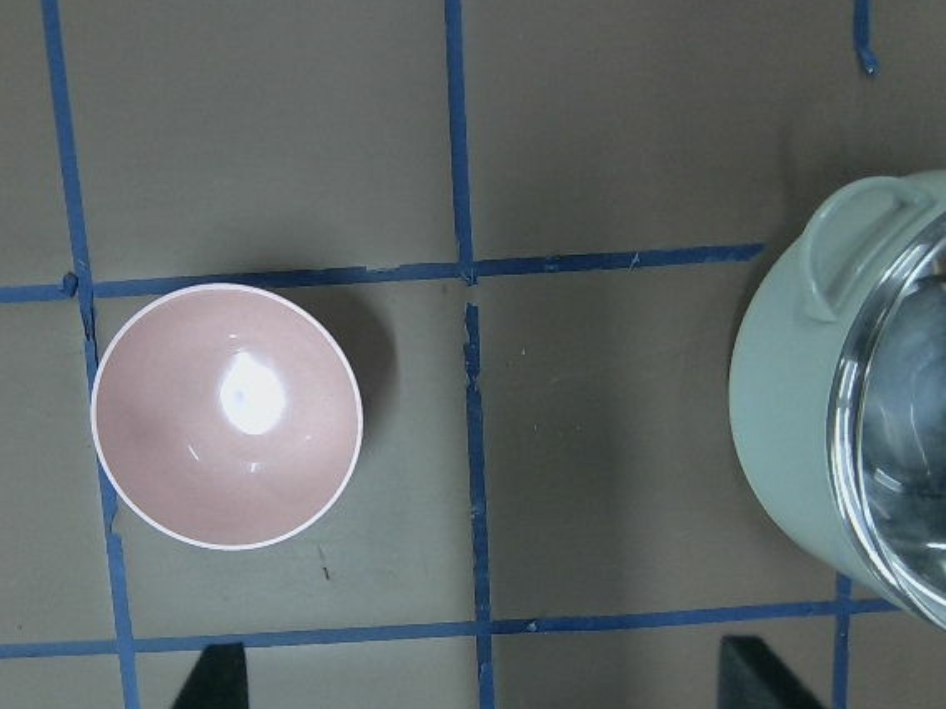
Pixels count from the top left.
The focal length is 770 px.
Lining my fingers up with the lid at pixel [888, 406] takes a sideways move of 260 mm right.
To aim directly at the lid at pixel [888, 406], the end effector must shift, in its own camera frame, up.
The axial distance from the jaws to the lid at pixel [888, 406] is 295 mm.
